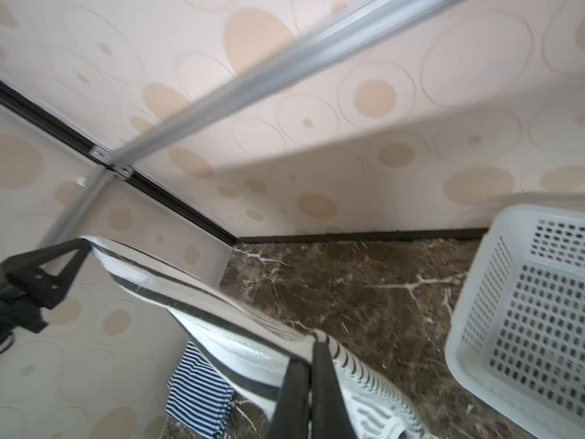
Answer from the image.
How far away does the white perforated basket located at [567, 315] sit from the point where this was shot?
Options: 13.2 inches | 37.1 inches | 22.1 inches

13.2 inches

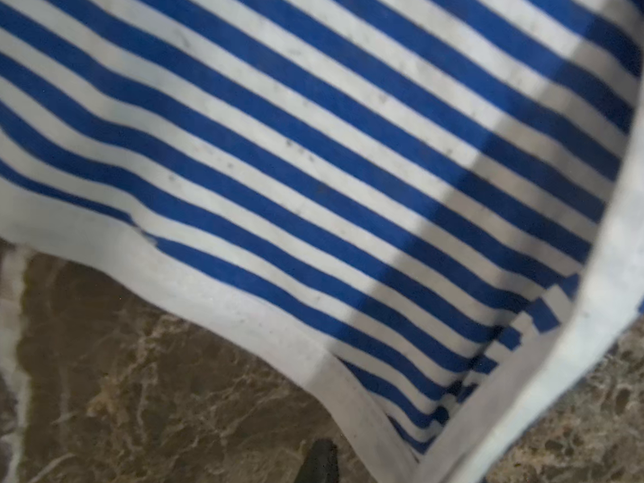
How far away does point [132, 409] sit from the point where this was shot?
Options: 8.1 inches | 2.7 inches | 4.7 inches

4.7 inches

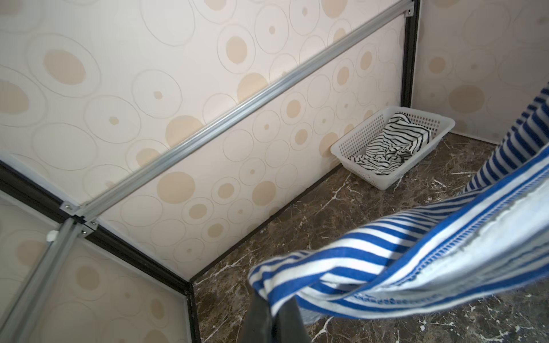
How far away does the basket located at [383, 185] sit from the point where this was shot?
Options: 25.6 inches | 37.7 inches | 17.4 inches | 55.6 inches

25.6 inches

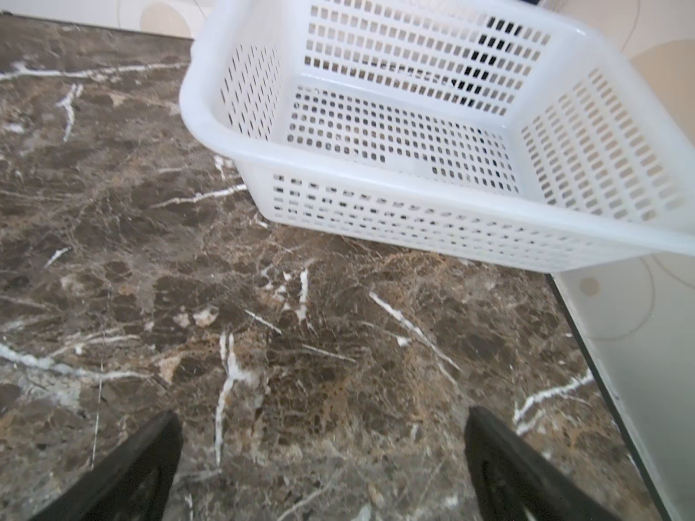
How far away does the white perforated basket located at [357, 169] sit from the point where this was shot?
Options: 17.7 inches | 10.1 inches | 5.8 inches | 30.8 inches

5.8 inches

